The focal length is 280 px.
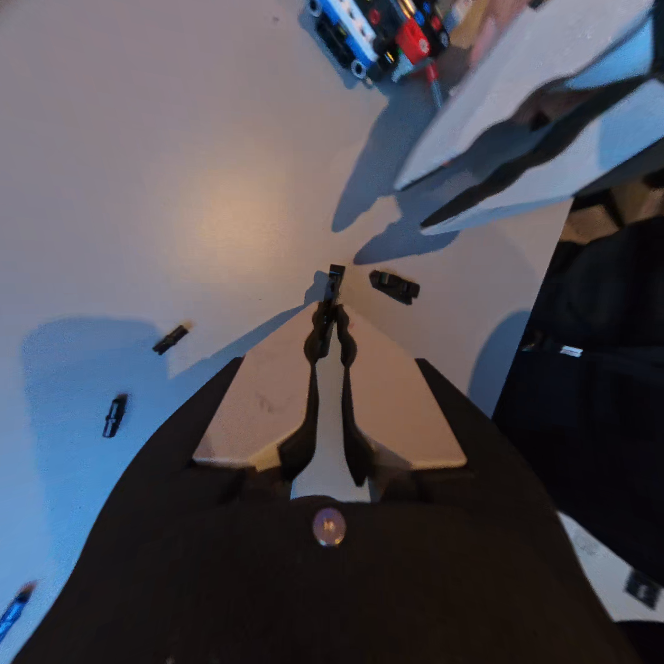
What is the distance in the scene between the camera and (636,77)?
107 mm

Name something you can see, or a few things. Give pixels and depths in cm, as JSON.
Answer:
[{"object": "partly built multicoloured model", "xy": [374, 36], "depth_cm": 13.6}, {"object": "white table", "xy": [144, 180], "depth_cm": 12.1}]

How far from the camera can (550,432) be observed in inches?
11.36

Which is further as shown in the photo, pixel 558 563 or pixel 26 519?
pixel 26 519

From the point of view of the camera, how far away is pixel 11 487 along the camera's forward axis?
0.373 ft

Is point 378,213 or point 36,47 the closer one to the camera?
point 36,47

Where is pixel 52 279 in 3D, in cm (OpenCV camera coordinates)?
(-11.2, -2.1, 11.2)

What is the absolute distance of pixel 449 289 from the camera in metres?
0.219

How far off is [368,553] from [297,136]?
17.6 centimetres

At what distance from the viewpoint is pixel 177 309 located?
0.134 meters

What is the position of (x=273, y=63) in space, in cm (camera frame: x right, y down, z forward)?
(-2.9, -13.4, 13.9)

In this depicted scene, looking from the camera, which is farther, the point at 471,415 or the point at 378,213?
the point at 378,213

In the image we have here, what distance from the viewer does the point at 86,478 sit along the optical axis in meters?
0.125

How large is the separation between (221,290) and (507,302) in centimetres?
24.6

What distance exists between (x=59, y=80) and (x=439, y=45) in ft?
0.578

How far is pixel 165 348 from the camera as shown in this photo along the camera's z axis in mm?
129

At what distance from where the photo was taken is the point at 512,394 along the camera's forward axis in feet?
1.068

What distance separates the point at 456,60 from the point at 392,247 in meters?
0.136
